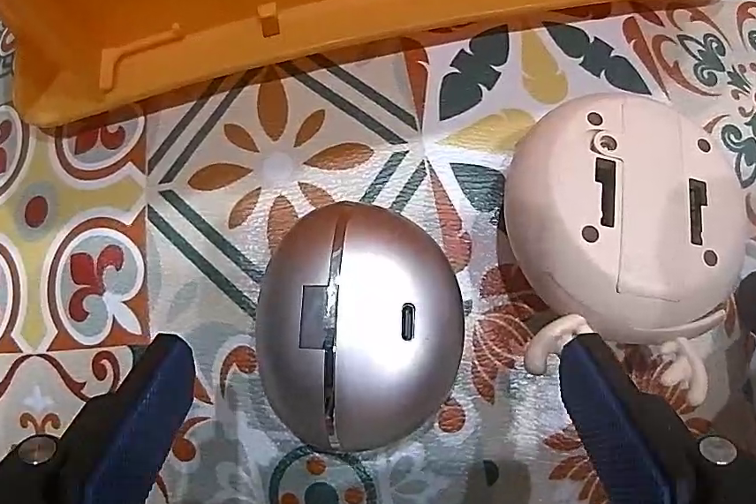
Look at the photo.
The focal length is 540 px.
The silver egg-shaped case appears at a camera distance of 12.2 centimeters.
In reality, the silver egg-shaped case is 5.1 centimeters wide.
